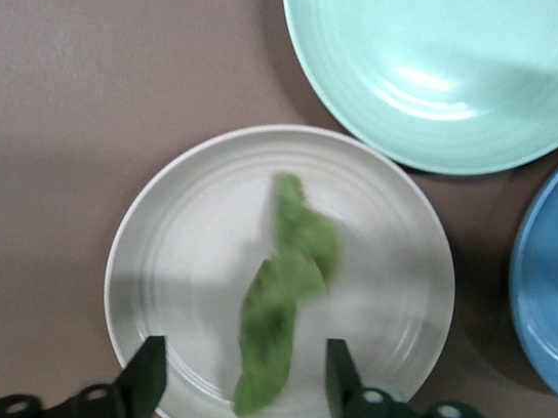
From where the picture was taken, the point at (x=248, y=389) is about 23.6 cm away.
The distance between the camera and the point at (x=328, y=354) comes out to 14.3 cm.
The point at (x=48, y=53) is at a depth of 21.8 cm.
